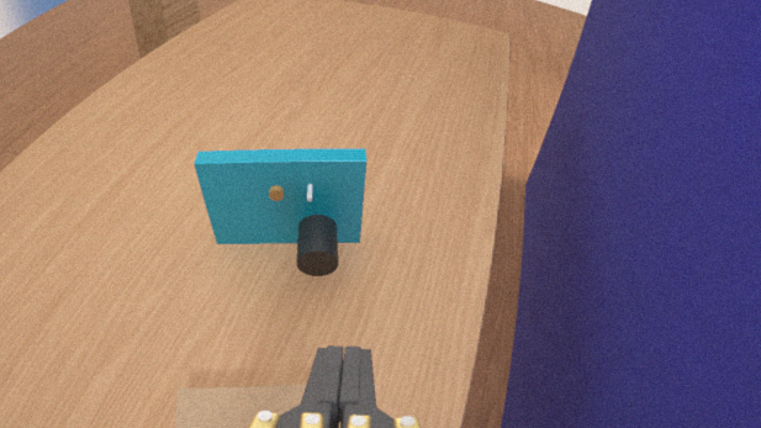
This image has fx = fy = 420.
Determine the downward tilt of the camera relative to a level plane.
46 degrees
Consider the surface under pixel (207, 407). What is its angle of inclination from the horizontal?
0 degrees
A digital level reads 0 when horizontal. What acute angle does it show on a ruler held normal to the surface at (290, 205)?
0 degrees
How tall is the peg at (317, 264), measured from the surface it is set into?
2.4 inches
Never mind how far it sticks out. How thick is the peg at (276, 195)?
0.7 inches
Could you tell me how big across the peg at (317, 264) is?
2.1 inches
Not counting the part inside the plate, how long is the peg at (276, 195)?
0.3 inches
